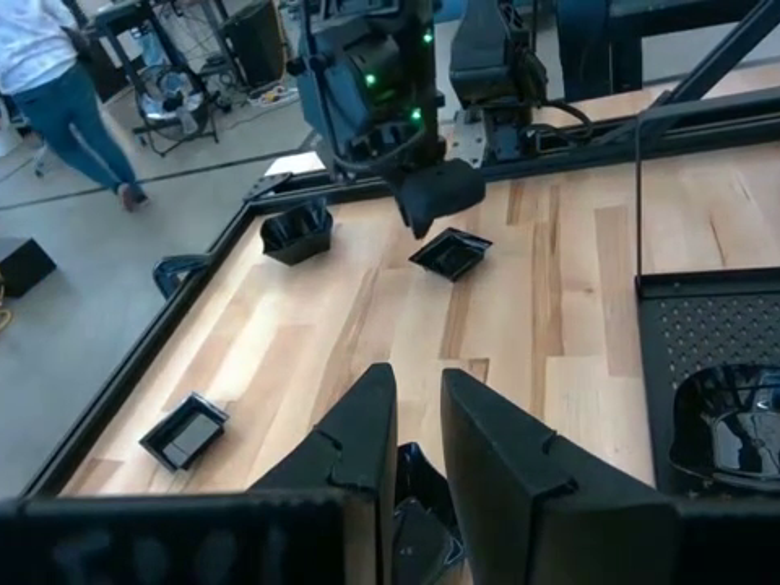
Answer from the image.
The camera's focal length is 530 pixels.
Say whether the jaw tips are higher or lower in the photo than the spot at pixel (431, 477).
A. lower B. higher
B
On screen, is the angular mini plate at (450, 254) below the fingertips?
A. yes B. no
B
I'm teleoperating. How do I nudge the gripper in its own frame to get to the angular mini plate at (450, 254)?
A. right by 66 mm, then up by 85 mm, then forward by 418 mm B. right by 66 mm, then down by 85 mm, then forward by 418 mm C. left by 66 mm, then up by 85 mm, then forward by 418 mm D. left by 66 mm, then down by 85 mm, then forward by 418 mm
B
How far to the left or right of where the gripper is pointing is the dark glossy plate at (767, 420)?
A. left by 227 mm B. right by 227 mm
B
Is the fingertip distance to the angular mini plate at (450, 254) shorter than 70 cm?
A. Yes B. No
A
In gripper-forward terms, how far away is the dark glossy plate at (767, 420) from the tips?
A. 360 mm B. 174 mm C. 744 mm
B
